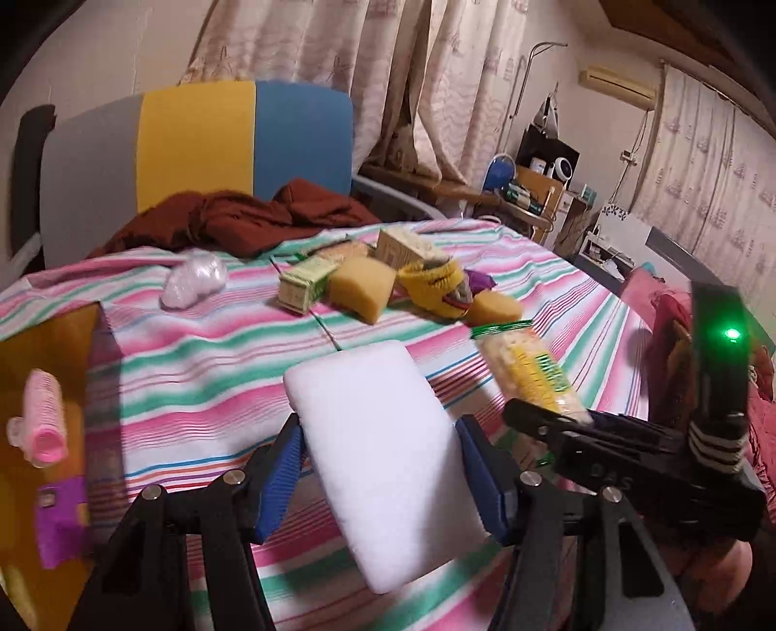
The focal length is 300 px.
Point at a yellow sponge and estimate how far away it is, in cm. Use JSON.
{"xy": [362, 283], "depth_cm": 27.7}
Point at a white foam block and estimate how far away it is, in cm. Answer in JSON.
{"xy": [383, 445], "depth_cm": 10.2}
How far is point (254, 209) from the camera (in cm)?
36.7
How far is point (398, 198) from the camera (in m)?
0.851
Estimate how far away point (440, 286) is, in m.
0.294
